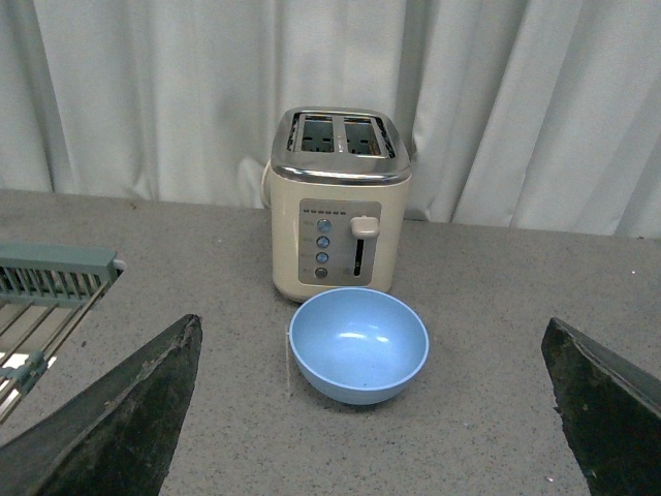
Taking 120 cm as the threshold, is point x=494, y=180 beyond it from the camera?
No
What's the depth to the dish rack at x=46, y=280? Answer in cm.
58.5 cm
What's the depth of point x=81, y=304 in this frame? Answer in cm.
58.8 cm
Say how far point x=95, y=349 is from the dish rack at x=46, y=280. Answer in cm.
22.2 cm
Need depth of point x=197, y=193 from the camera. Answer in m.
0.722 m
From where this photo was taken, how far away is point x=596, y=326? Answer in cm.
51.9 cm
